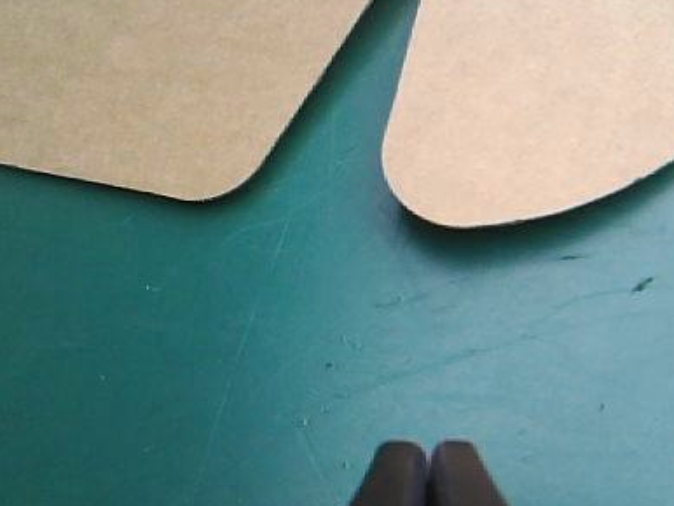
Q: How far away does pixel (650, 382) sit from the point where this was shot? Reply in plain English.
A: The distance between the lens and pixel (650, 382) is 19.6 centimeters.
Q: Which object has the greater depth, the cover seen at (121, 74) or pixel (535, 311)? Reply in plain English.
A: Between pixel (535, 311) and the cover seen at (121, 74), the one that lies farther from the camera is the cover seen at (121, 74).
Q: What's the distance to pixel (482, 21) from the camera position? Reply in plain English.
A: In this image, the depth of pixel (482, 21) is roughly 23.2 centimeters.
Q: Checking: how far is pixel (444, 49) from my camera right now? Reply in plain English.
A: Along the camera's viewing axis, pixel (444, 49) is 23.1 centimeters out.
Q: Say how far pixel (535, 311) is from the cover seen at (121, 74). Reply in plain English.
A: The distance separating pixel (535, 311) and the cover seen at (121, 74) is roughly 13.4 centimeters.
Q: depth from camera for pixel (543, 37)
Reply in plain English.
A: Seen from the camera, pixel (543, 37) lies at a depth of 22.7 centimeters.
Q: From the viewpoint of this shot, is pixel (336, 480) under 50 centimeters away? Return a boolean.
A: True
